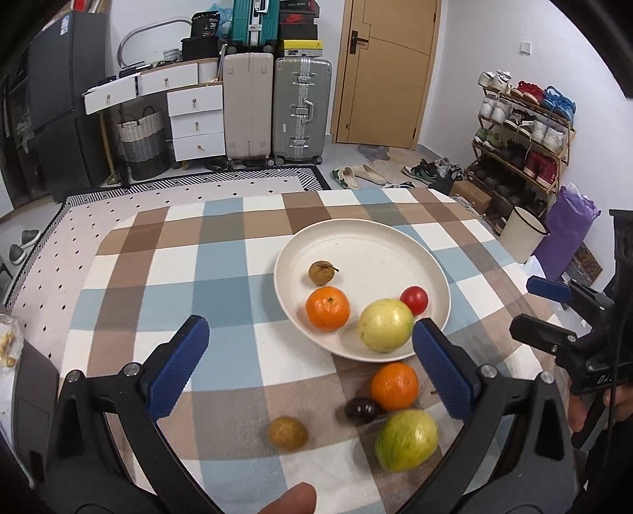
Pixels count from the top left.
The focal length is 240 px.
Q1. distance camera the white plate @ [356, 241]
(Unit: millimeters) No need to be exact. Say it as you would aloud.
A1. three hundred eighty-one millimetres

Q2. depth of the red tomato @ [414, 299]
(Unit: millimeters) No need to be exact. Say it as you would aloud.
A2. two hundred seventy millimetres

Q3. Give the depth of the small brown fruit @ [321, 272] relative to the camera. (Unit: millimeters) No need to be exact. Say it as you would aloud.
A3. three hundred two millimetres

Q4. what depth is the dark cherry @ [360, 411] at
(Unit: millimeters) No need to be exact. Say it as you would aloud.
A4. one hundred eighty-one millimetres

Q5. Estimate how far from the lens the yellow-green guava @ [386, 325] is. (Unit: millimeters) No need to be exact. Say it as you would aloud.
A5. two hundred twenty-one millimetres

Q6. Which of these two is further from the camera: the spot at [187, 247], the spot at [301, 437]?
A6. the spot at [187, 247]

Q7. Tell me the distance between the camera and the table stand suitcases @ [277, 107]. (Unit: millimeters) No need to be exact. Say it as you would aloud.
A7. one thousand five hundred twenty-seven millimetres

